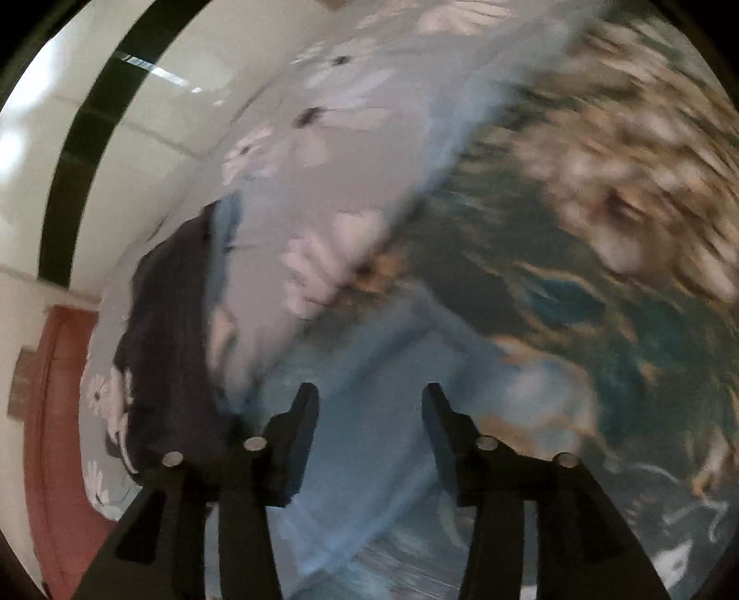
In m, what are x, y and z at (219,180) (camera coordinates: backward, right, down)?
(-0.582, -0.367, -0.342)

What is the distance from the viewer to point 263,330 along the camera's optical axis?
26.8cm

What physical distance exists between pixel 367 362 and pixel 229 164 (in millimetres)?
634

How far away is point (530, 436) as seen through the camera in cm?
13.1

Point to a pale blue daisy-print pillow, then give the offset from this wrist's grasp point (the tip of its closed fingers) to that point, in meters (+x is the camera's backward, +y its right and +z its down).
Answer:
(332,176), offset (-0.088, -0.030, -0.155)

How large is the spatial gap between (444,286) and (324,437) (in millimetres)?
158

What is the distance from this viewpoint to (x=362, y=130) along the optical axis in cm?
20.1

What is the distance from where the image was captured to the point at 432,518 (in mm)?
153

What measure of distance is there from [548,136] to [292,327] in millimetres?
277

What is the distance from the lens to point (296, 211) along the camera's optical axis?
241 mm

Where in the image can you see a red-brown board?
[55,439]

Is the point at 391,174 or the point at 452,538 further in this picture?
the point at 391,174

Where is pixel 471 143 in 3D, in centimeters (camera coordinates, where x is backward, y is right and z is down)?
(-19.1, 8.6, -14.3)

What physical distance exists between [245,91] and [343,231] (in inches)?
52.35

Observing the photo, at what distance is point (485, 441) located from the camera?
0.077 metres

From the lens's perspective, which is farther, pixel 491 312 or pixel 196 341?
pixel 196 341

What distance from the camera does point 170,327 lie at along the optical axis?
281 mm

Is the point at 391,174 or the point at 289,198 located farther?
the point at 289,198

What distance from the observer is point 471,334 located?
0.169 metres
